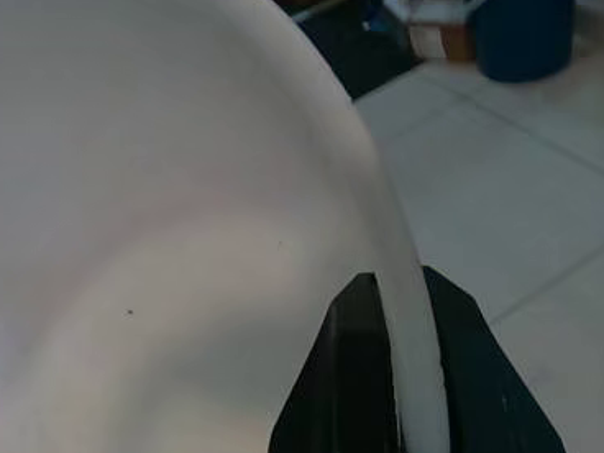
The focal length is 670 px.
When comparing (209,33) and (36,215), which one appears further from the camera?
(36,215)

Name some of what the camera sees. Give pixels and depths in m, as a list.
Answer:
- bowl [71, 296]: 0.139 m

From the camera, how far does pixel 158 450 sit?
130mm

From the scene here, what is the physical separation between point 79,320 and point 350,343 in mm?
82

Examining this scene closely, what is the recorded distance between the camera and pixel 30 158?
13.0cm

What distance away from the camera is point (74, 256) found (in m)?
0.137

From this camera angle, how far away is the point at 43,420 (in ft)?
0.456

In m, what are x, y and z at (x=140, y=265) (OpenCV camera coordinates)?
(-0.032, 0.008, 0.132)

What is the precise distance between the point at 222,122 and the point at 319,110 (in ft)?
0.127

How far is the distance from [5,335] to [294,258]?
2.75 inches

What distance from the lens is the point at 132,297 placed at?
13.4 centimetres

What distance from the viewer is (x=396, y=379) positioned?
7.1cm

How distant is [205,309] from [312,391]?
57 mm

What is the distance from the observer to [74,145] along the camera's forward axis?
0.126m

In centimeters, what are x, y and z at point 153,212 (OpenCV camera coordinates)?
(-2.8, -0.3, 12.8)

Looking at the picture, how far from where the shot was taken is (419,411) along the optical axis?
0.069 m

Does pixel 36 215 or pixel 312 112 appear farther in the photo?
pixel 36 215

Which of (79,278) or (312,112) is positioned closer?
(312,112)
